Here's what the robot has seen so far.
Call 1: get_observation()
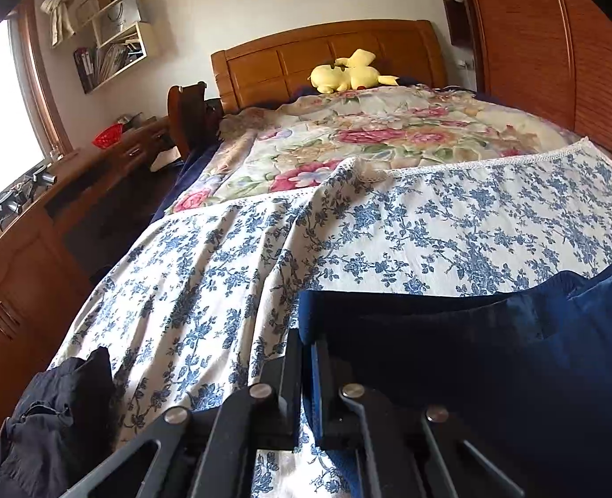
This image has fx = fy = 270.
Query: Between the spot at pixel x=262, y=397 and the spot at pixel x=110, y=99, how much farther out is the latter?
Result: by 133.5 cm
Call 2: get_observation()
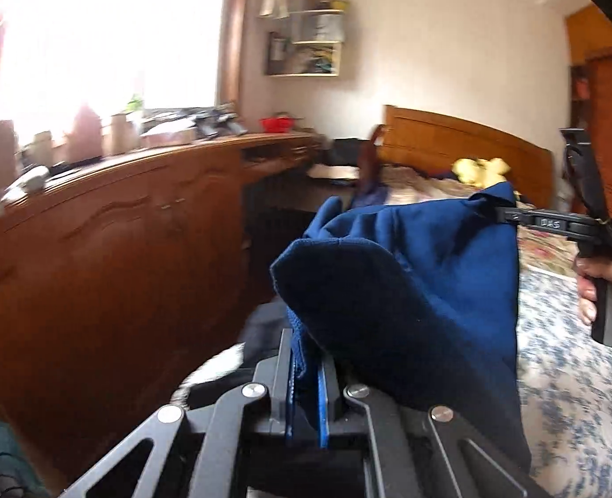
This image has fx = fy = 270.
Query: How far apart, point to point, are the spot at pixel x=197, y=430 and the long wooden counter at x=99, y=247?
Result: Just about 57.1 cm.
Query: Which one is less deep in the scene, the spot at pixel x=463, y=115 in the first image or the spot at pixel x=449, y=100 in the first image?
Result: The spot at pixel x=463, y=115 in the first image, it seems.
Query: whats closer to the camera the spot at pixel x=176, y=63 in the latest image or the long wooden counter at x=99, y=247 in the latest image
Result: The closer one is the long wooden counter at x=99, y=247 in the latest image.
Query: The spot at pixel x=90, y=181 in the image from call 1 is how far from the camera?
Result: It's 90.0 cm away.
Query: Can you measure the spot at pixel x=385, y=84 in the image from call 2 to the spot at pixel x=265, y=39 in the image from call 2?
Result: 95.9 cm
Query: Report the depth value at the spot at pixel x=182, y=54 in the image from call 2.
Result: Somewhere near 106.6 cm.
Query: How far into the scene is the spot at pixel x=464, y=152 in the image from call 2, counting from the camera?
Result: It's 166.2 cm away.
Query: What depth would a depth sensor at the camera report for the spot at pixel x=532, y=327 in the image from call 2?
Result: I'd estimate 41.6 cm.
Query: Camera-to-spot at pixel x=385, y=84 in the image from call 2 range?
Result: Somewhere near 174.2 cm.
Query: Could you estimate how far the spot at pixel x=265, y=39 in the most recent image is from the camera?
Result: 156.5 cm from the camera.
